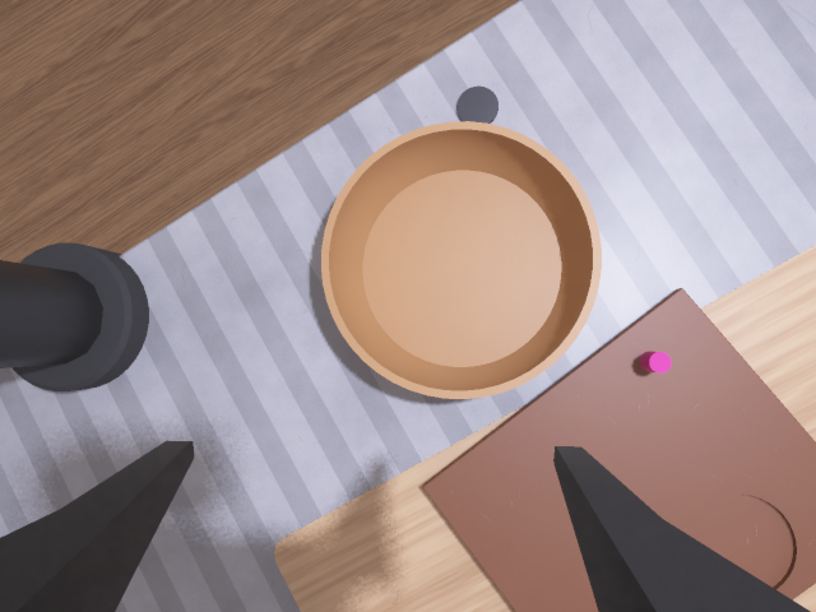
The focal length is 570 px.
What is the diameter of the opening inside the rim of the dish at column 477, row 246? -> 134 mm.
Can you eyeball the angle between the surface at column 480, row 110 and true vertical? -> 90°.
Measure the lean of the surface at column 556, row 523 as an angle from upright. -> 90°.
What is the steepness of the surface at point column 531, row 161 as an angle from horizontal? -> 80°.
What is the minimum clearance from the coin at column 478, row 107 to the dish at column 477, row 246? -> 22 mm.
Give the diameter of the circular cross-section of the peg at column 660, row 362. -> 11 mm.
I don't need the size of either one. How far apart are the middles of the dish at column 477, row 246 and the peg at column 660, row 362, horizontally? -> 114 mm.
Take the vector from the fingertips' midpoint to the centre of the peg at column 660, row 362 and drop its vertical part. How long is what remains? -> 116 mm.
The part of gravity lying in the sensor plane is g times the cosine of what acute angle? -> 82°.
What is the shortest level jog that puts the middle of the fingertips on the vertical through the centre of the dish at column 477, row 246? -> 70 mm.
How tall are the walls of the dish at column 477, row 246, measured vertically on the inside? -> 37 mm.
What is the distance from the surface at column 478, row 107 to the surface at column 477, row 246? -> 83 mm.
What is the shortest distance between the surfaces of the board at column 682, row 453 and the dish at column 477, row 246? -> 19 mm.
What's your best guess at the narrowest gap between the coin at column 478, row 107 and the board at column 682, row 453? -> 140 mm.
